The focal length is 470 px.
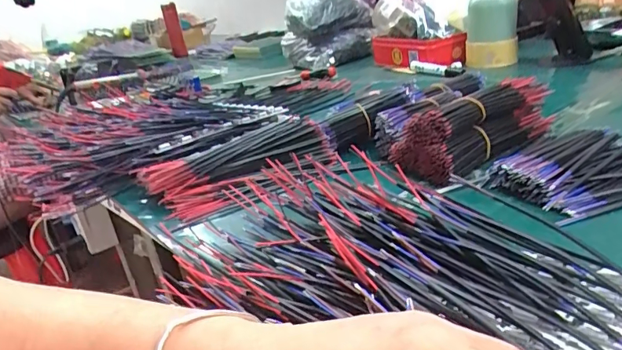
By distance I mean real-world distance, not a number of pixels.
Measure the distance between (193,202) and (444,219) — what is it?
286 millimetres

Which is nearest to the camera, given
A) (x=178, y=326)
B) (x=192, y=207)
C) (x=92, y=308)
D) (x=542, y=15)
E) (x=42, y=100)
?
(x=178, y=326)

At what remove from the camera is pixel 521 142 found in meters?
0.534

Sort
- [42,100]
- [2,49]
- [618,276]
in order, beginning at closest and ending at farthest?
[618,276]
[42,100]
[2,49]

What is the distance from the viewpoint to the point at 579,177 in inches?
16.55

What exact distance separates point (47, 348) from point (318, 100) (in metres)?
0.712

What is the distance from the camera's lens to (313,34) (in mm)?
1229

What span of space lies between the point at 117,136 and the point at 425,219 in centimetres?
44.6

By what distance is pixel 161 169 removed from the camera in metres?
0.549

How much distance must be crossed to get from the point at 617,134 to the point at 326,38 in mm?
866

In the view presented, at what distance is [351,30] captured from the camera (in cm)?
124.7

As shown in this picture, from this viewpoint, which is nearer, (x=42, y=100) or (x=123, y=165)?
(x=123, y=165)

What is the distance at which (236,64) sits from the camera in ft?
5.162

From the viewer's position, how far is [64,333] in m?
0.213

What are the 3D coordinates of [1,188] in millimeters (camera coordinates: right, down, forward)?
(-763, 34, 1169)

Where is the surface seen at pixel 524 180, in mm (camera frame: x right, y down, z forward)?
(193, 5, 428)

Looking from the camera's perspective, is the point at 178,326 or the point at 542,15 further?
the point at 542,15

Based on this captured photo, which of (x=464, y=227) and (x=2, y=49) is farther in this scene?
(x=2, y=49)

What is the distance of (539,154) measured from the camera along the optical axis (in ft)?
1.455

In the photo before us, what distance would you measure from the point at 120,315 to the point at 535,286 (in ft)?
0.821

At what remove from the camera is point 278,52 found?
149.5cm

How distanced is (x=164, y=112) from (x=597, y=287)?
0.575 m

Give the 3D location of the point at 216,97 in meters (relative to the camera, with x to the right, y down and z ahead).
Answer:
(-0.229, -0.187, 1.146)
